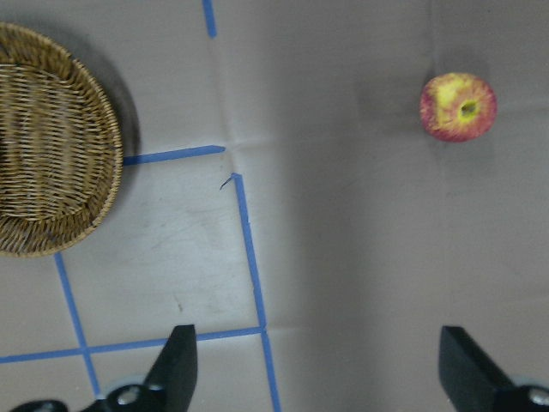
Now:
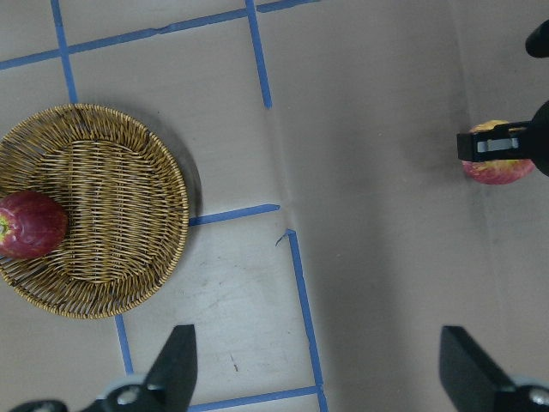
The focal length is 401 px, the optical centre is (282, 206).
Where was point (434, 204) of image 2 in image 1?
[388, 153]
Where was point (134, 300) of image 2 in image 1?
[69, 240]
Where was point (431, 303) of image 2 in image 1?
[376, 253]
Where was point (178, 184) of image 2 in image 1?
[109, 119]
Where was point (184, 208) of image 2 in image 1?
[117, 146]
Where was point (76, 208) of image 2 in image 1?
[2, 140]
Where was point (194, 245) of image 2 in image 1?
[133, 184]
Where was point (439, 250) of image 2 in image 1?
[389, 201]
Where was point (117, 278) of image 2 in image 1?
[53, 216]
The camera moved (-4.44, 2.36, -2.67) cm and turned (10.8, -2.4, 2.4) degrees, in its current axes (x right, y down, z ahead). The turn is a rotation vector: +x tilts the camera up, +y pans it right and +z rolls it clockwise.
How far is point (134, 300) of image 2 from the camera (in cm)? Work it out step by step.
Same point in image 1: (69, 240)
Lens distortion: small
Corrected for the turn = (69, 240) rotated by (-10.8, 2.4, -2.4) degrees = (86, 326)
Disparity in x = 86 - 134 = -48 px
Pixels from centre = 86 - 282 = -196 px
Depth = (focal length × move right - pixels from centre × move ahead) / disparity = (401 × (-4.44) - (-196) × (-2.67)) / (-48) = (-1780.44 - 523.32) / (-48) = -2303.76 / (-48) = 48.0 cm
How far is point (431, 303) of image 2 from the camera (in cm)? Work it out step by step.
Same point in image 1: (376, 253)
Lens distortion: small
Corrected for the turn = (376, 253) rotated by (-10.8, 2.4, -2.4) degrees = (402, 329)
Disparity in x = 402 - 431 = -29 px
Pixels from centre = 402 - 282 = 120 px
Depth = (focal length × move right - pixels from centre × move ahead) / disparity = (401 × (-4.44) - 120 × (-2.67)) / (-29) = (-1780.44 - (-320.4)) / (-29) = -1460.04 / (-29) = 50.3 cm
